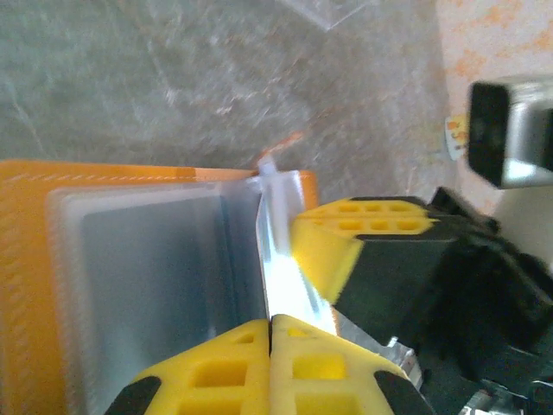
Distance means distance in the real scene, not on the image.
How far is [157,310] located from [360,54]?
0.264 m

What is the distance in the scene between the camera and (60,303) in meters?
0.087

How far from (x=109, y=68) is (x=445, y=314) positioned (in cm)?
16.3

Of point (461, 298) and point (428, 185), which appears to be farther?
point (428, 185)

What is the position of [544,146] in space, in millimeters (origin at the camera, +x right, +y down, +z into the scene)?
(98, -22, 121)

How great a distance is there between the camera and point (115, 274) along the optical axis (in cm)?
9.9

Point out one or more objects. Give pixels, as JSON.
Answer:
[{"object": "clear sleeve", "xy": [285, 277]}]

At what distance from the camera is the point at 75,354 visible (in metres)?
0.088

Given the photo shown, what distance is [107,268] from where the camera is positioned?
98 mm

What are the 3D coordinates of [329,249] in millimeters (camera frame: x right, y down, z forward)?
(24, 17, 145)

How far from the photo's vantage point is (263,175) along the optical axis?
0.524ft

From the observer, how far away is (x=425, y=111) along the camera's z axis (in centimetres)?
45.3

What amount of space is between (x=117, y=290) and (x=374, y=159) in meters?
0.239

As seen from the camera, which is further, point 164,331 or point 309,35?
point 309,35

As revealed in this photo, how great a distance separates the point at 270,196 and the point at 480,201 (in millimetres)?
612

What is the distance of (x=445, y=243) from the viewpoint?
131 millimetres

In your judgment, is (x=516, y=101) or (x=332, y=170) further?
(x=332, y=170)

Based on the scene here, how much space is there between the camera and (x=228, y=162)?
149mm
